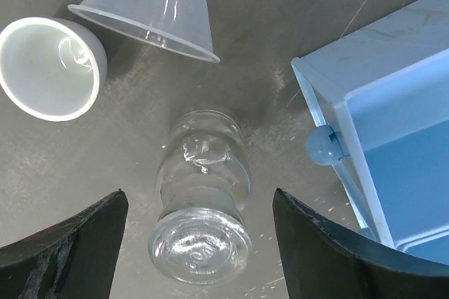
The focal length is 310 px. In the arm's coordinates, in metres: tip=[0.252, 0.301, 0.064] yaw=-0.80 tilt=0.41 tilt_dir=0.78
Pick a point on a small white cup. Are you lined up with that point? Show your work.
Small white cup: at (49, 60)
Spot straight below the gripper: (199, 197)
Error right in the image: about -0.076 m
Error up in the image: about 0.057 m
Image right, in the arm's axes = (cos(yaw), sin(yaw)) = (cos(-0.80), sin(-0.80)) = (0.697, -0.717)
Image up, in the arm's axes = (-sin(yaw), cos(yaw)) = (0.717, 0.697)
Move = error right * image right + error up * image up = -0.076 * (0.697, -0.717) + 0.057 * (0.717, 0.697) = (-0.012, 0.094) m
Target = tip + move = (0.252, 0.301) + (-0.012, 0.094) = (0.240, 0.395) m
Length of the move = sqrt((-0.012)^2 + 0.094^2) = 0.095 m
Lined up (within 0.02 m)? 0.095 >= 0.02, so no
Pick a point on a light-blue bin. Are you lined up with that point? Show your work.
Light-blue bin: at (369, 85)
Spot straight below the gripper: (199, 197)
Error right in the image: about 0.056 m
Error up in the image: about 0.062 m
Image right, in the arm's axes = (cos(yaw), sin(yaw)) = (cos(-0.80), sin(-0.80)) = (0.697, -0.717)
Image up, in the arm's axes = (-sin(yaw), cos(yaw)) = (0.717, 0.697)
Move = error right * image right + error up * image up = 0.056 * (0.697, -0.717) + 0.062 * (0.717, 0.697) = (0.083, 0.003) m
Target = tip + move = (0.252, 0.301) + (0.083, 0.003) = (0.335, 0.304) m
Length of the move = sqrt(0.083^2 + 0.003^2) = 0.083 m
Lined up (within 0.02 m)? 0.083 >= 0.02, so no
